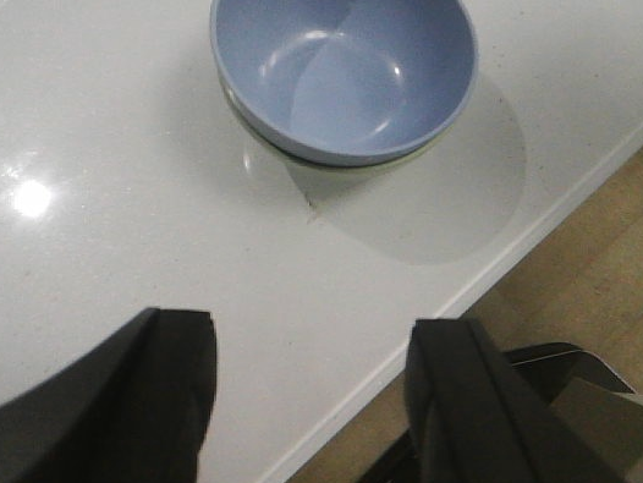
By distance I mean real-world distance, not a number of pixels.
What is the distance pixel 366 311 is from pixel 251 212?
86mm

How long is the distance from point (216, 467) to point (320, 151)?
167 mm

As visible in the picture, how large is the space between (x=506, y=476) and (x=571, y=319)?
1141 millimetres

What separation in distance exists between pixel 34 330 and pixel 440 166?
0.797 feet

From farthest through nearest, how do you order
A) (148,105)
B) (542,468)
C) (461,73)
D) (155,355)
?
1. (148,105)
2. (461,73)
3. (155,355)
4. (542,468)

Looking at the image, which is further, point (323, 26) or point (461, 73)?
point (323, 26)

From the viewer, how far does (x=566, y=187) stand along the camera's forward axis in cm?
35.1

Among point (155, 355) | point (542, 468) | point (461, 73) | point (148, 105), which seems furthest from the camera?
point (148, 105)

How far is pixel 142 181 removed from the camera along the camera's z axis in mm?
349

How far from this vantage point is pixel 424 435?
3.98 inches

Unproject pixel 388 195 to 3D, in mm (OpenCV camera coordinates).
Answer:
(39, -27, 348)

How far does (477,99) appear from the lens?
366 mm

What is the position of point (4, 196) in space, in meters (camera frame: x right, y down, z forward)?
(-0.181, -0.026, 0.345)

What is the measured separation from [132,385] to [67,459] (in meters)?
0.020

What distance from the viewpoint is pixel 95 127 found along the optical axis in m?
0.358

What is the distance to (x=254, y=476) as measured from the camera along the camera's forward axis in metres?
0.308

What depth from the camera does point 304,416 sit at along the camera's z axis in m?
0.316

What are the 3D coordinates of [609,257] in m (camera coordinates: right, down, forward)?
(0.546, 0.029, 1.158)

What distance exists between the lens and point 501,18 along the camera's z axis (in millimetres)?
382

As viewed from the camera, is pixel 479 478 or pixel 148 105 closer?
pixel 479 478

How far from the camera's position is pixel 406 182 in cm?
35.1

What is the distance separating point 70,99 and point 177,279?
13.2 centimetres

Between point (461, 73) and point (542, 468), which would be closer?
point (542, 468)
